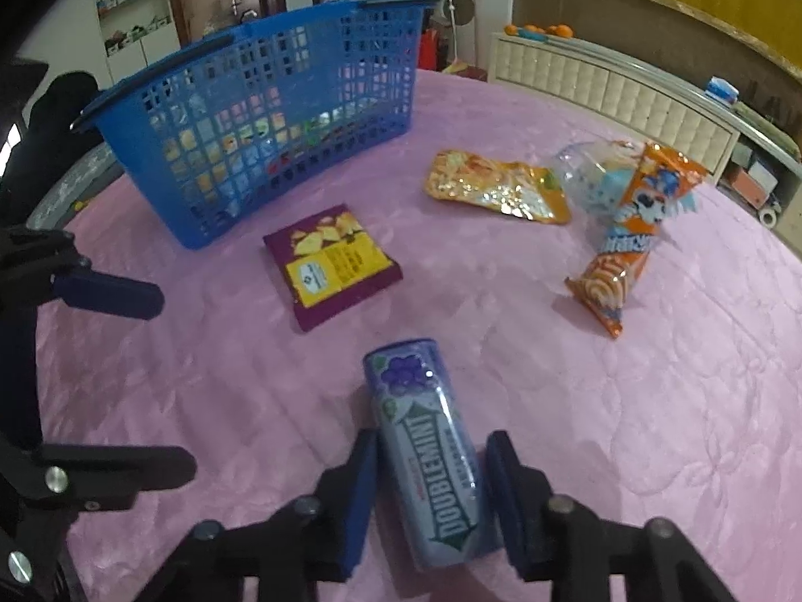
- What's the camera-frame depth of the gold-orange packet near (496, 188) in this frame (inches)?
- About 8.0 inches.
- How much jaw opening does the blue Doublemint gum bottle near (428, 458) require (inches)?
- About 1.1 inches.
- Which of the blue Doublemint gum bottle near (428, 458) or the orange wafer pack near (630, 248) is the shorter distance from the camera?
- The blue Doublemint gum bottle.
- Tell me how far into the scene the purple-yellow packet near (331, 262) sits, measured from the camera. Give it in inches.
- About 6.5 inches.
